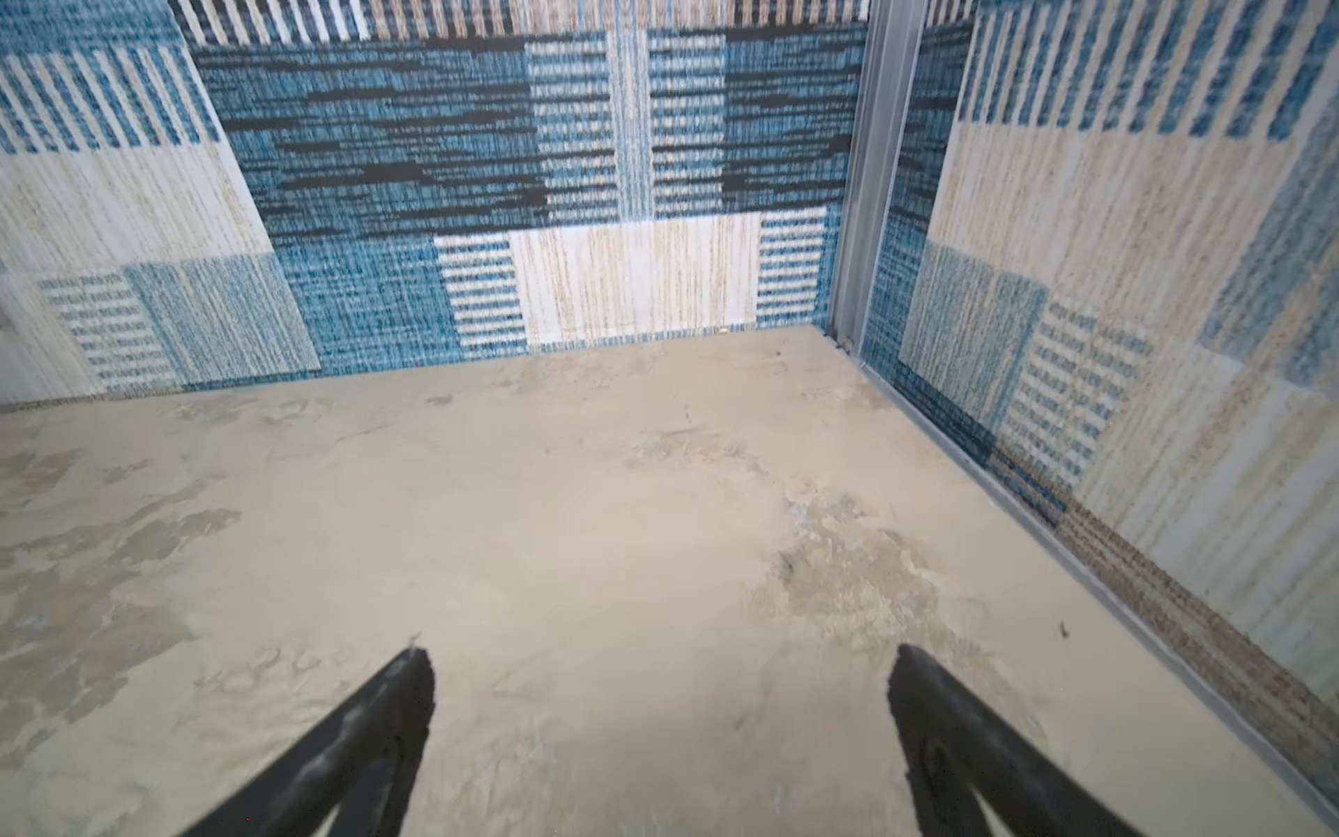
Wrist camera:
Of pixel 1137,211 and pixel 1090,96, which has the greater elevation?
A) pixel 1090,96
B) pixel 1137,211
A
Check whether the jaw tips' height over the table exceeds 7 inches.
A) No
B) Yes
A
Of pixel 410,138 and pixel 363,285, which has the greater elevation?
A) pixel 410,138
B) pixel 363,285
A
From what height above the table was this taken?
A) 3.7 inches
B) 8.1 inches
B
